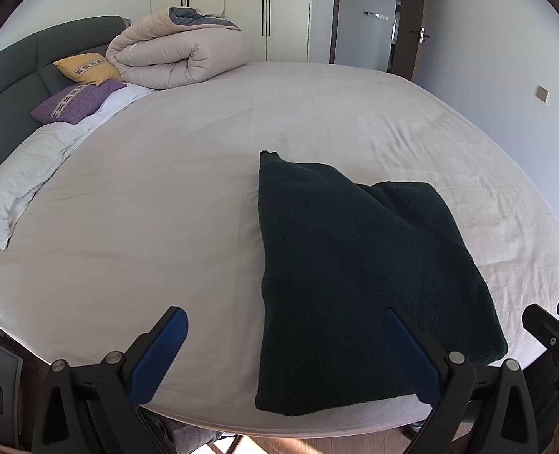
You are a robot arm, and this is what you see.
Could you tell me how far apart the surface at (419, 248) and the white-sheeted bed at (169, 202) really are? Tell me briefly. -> Close to 13.3 inches.
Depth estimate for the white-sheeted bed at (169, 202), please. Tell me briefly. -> It's 12.6 inches away.
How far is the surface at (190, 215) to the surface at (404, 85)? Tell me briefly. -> 50.9 inches
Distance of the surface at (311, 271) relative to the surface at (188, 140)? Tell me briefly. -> 16.0 inches or so.
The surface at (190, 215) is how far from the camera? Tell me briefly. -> Roughly 11.8 inches.
